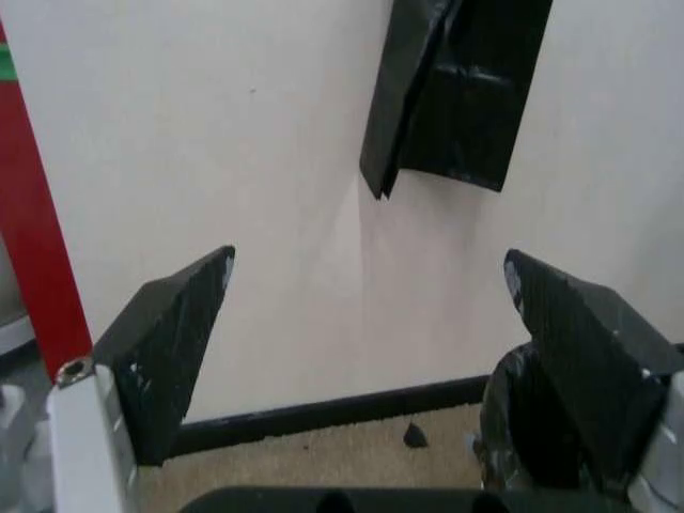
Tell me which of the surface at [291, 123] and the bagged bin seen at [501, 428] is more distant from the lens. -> The surface at [291, 123]
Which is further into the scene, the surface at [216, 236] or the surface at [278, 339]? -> The surface at [278, 339]
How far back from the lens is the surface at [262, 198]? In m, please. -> 0.521 metres
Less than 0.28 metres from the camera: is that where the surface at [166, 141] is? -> No
